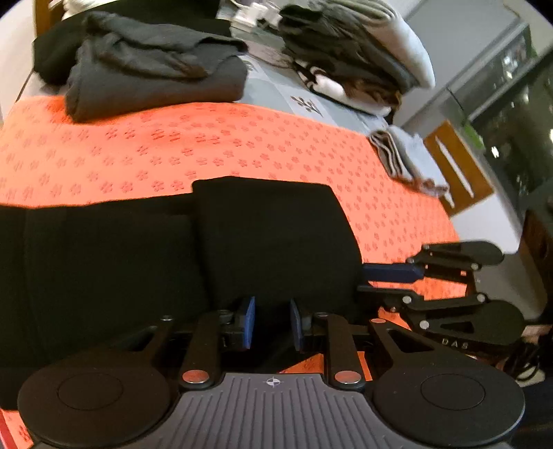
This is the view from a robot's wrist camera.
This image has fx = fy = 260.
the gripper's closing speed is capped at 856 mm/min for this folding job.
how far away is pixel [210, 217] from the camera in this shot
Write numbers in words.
Seven inches
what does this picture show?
a robot gripper is working on a piece of black clothing laid on an orange patterned surface, with a second gripper reaching in from the right and folded clothes behind.
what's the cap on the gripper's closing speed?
856 mm/min
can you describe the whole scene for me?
a black garment lies partly folded on an orange surface with a small repeating pattern, and black grippers come in from the bottom and the right. folded dark and grey clothes are piled toward the back. there's some greenery at the upper right.
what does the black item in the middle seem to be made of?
it looks like it's made of soft fabric.
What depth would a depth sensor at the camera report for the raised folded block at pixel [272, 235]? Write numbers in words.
Seven inches
